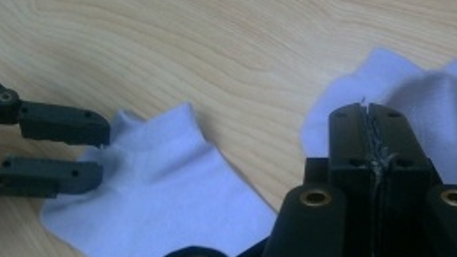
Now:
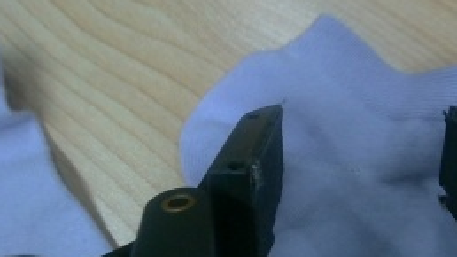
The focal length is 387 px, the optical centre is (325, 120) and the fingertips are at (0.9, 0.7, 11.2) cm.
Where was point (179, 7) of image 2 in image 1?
[283, 68]
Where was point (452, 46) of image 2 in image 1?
out of view
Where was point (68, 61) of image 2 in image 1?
[225, 113]
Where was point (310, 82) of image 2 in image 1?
[373, 91]
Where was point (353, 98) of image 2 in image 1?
[402, 90]
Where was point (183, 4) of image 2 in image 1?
[285, 65]
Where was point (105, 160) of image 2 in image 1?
[257, 163]
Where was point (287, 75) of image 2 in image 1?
[358, 86]
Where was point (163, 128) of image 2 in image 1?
[288, 138]
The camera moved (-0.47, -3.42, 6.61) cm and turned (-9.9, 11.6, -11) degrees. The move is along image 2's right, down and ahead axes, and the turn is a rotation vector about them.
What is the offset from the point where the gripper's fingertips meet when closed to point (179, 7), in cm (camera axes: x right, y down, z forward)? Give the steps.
In image 1: (283, 68)
Lens distortion: small
Corrected for the turn = (283, 68) rotated by (9.9, -11.6, 11) degrees = (216, -22)
Shift in x = 216 - 179 = 37 px
Pixels from centre = 216 - 325 = -109 px
Depth = (focal length * move right - pixels from centre * move ahead) / shift = (387 * (-0.47) - (-109) * 6.61) / 37 = (-181.89 - (-720.49)) / 37 = 538.6 / 37 = 14.6 cm
Right of the camera = (x - centre x) * depth / focal length = (179 - 325) * 14.6 / 387 = -5.5 cm
Down from the camera = (y - centre y) * depth / focal length = (7 - 120) * 14.6 / 387 = -4.3 cm
Offset = (right, down, depth) - fingertips = (-5.5, -4.3, 14.6) - (0.9, 0.7, 11.2) = (-6.4, -5.0, 3.4) cm
Is that point where the fingertips would close? no
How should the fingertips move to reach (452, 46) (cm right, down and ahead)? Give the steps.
In image 1: out of view, so can't triangulate
Depth: about 13.4 cm
Right of the camera = (x - centre x) * depth / focal length = (452 - 325) * 13.4 / 387 = 4.4 cm
Down from the camera = (y - centre y) * depth / focal length = (46 - 120) * 13.4 / 387 = -2.6 cm
Offset = (right, down, depth) - fingertips = (4.4, -2.6, 13.4) - (0.9, 0.7, 11.2) = (3.5, -3.3, 2.2) cm
Is that point where the fingertips would close? no
